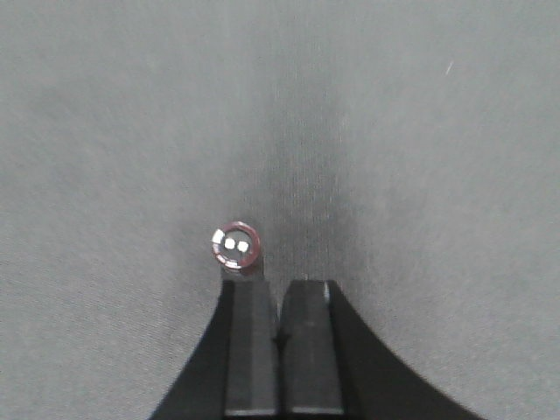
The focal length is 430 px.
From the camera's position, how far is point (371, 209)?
1.057 feet

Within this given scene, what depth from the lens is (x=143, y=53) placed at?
359mm

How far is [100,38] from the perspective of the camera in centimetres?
36.2

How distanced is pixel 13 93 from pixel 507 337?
410mm

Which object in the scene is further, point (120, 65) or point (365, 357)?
point (120, 65)

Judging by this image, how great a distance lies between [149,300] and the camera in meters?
0.298

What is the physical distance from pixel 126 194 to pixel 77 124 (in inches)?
2.81

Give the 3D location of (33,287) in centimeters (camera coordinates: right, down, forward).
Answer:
(-16.8, 6.3, 29.8)

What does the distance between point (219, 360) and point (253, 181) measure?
0.817 feet

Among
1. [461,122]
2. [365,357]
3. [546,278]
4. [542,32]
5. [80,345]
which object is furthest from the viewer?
[542,32]

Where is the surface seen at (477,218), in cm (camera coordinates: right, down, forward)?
(14.8, 1.7, 32.4)

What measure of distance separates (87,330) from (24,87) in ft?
0.651

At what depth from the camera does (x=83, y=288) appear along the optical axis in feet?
0.980

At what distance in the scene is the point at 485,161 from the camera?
339 millimetres

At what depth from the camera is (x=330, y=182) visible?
328 mm

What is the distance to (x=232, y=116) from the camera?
1.127 ft

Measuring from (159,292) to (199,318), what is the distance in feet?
0.109

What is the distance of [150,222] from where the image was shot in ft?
1.033

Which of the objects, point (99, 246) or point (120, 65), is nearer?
point (99, 246)

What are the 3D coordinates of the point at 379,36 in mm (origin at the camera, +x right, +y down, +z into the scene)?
(86, -137, 373)

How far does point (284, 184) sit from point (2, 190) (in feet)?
0.679

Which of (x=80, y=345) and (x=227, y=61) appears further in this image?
(x=227, y=61)

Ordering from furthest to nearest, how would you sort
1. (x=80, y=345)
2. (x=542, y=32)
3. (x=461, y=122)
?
1. (x=542, y=32)
2. (x=461, y=122)
3. (x=80, y=345)
